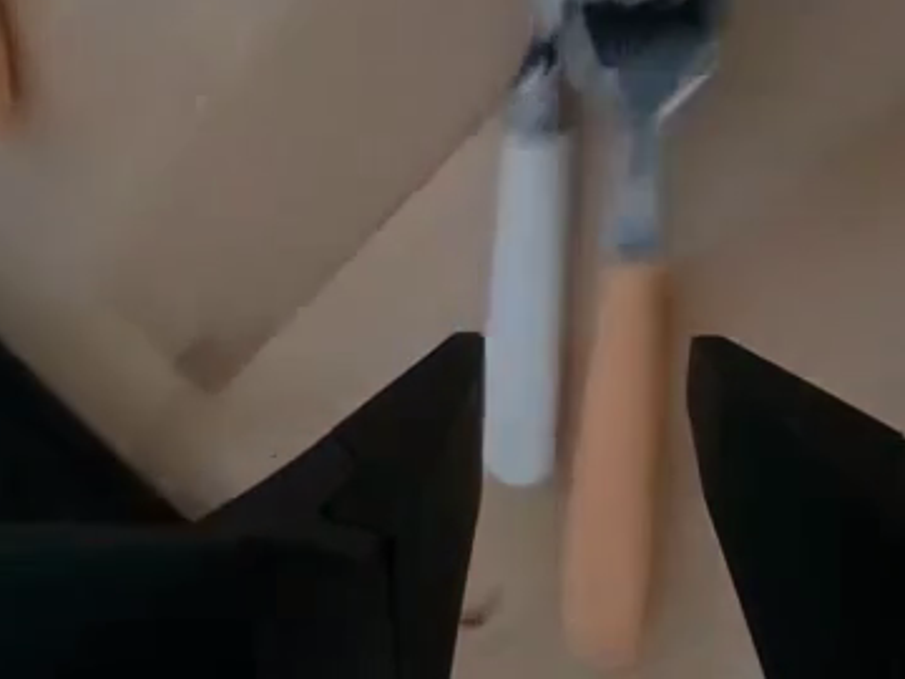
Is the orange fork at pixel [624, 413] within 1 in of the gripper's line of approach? no
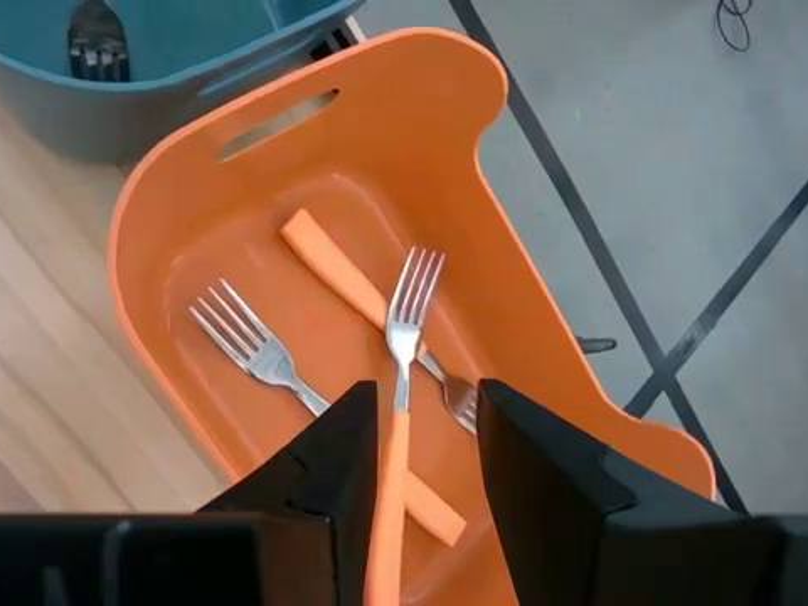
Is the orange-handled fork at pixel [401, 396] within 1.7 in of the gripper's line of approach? no
